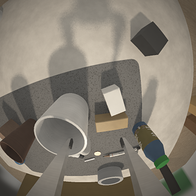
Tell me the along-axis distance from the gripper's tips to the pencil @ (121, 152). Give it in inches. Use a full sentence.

The fingertips would draw even with the pencil @ (121, 152) after a forward move of 3.4 in.

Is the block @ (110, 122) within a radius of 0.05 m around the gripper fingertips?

no

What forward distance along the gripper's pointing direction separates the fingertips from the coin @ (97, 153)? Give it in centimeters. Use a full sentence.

Ignoring sideways offset, the coin @ (97, 153) is ahead of the fingertips along the approach axis by 9.0 cm.

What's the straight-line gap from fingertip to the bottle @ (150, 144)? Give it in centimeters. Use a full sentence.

The straight-line distance between the gripper tips and the bottle @ (150, 144) is 12.0 cm.

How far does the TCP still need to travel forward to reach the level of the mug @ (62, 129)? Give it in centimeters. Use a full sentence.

Measured along the approach axis, the fingertips are short of the mug @ (62, 129) by 6.0 cm.

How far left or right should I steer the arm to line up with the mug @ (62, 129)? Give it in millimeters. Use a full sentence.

The lateral offset of the mug @ (62, 129) from the gripper fingertips is 70 mm left.

